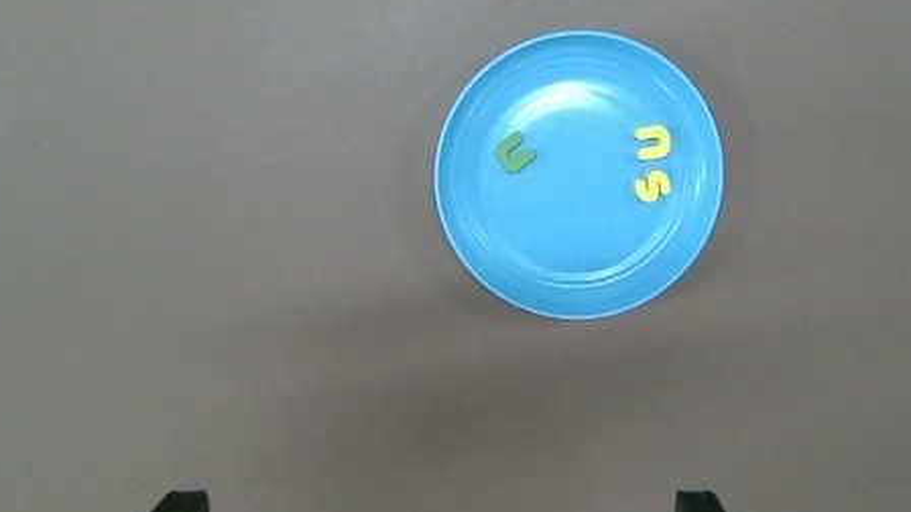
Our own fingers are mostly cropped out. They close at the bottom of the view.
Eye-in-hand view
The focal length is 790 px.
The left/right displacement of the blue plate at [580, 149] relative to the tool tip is 2.8 inches to the right.
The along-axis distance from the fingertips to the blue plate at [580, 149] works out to 15.7 inches.
